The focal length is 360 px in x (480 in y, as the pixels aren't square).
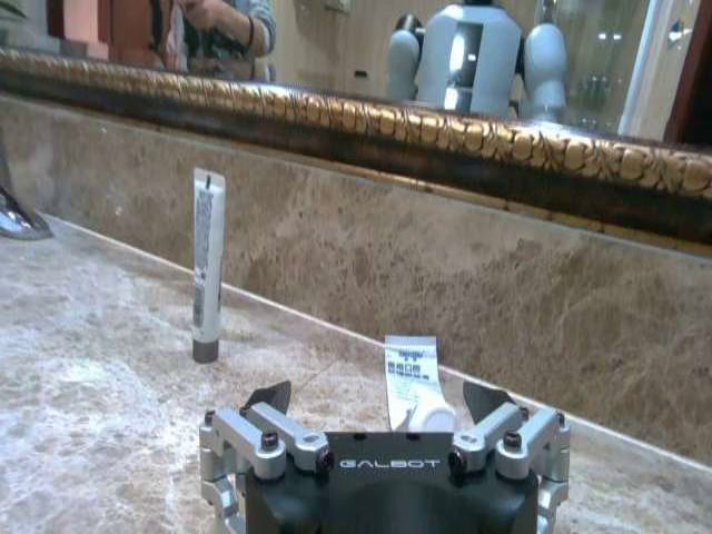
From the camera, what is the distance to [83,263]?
43.0cm

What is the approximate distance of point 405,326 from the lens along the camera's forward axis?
36.2cm

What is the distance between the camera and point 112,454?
20.6 cm

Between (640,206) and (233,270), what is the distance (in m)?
0.40

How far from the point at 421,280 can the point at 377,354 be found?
6.9cm

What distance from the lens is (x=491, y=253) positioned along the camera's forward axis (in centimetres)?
32.4

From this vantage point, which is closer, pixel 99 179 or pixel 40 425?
pixel 40 425

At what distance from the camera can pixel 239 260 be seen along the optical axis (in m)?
0.43

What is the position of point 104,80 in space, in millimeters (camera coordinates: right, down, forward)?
(-334, -190, 475)

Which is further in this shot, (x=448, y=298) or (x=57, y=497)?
(x=448, y=298)

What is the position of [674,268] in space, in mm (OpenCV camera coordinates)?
(242, -3, 274)

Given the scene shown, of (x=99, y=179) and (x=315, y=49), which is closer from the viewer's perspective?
(x=99, y=179)

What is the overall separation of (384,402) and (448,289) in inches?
4.11

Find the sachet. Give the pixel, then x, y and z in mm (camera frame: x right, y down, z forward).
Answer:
(413,384), at (49, 73, 320)

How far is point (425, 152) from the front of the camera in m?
0.33

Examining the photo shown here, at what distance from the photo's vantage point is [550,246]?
1.000ft

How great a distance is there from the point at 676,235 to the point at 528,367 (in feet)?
0.43

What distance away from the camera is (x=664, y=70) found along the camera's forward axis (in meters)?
1.26

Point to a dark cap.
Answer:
[206,352]
